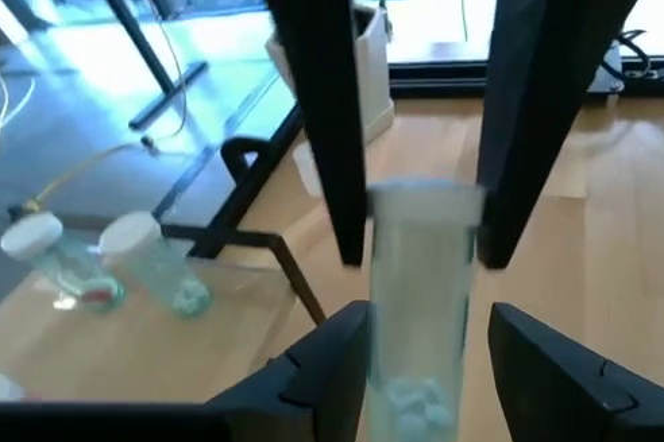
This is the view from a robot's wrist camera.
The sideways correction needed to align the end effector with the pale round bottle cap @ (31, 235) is 20 centimeters to the left.
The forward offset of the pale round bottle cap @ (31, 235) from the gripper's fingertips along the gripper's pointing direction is 12 centimeters.
